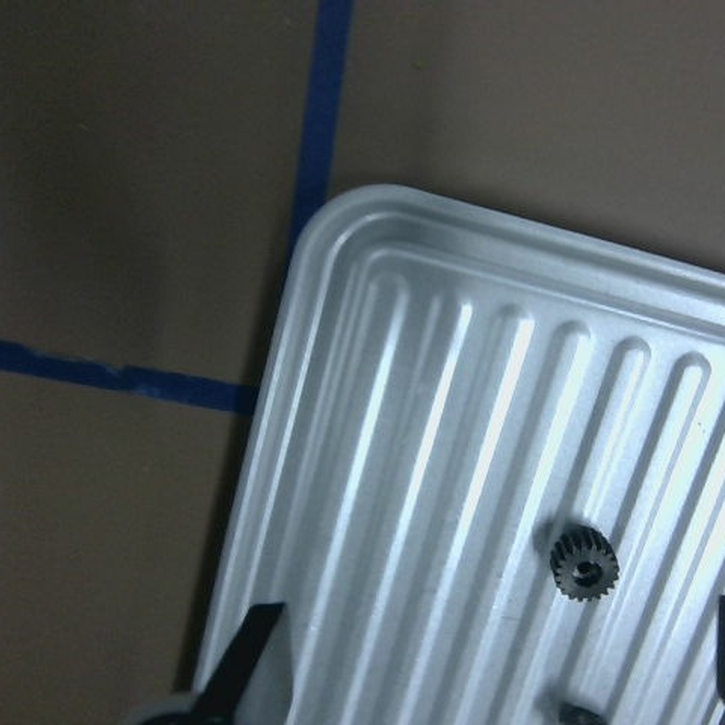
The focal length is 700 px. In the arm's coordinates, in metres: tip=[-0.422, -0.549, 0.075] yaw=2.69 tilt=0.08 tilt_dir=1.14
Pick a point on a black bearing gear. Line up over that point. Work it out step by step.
Black bearing gear: at (583, 562)
Spot straight below the gripper: (484, 503)
Error right in the image: about 0.032 m
Error up in the image: about -0.019 m
Image right, in the arm's axes = (cos(yaw), sin(yaw)) = (cos(2.69), sin(2.69)) = (-0.900, 0.436)
Image up, in the arm's axes = (-sin(yaw), cos(yaw)) = (-0.436, -0.900)
Move = error right * image right + error up * image up = 0.032 * (-0.900, 0.436) + (-0.019) * (-0.436, -0.900) = (-0.021, 0.031) m
New position = tip + move = (-0.422, -0.549) + (-0.021, 0.031) = (-0.443, -0.518) m
Length of the move = sqrt((-0.021)^2 + 0.031^2) = 0.037 m
Lined up already (within 0.02 m)? 0.037 >= 0.02, so no
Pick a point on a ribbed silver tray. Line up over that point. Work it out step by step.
Ribbed silver tray: at (490, 381)
Spot straight below the gripper: (484, 503)
Error right in the image: about 0.002 m
Error up in the image: about 0.041 m
Image right, in the arm's axes = (cos(yaw), sin(yaw)) = (cos(2.69), sin(2.69)) = (-0.900, 0.436)
Image up, in the arm's axes = (-sin(yaw), cos(yaw)) = (-0.436, -0.900)
Move = error right * image right + error up * image up = 0.002 * (-0.900, 0.436) + 0.041 * (-0.436, -0.900) = (-0.020, -0.036) m
New position = tip + move = (-0.422, -0.549) + (-0.020, -0.036) = (-0.442, -0.585) m
Length of the move = sqrt((-0.020)^2 + (-0.036)^2) = 0.041 m
Lined up already (within 0.02 m)? 0.041 >= 0.02, so no
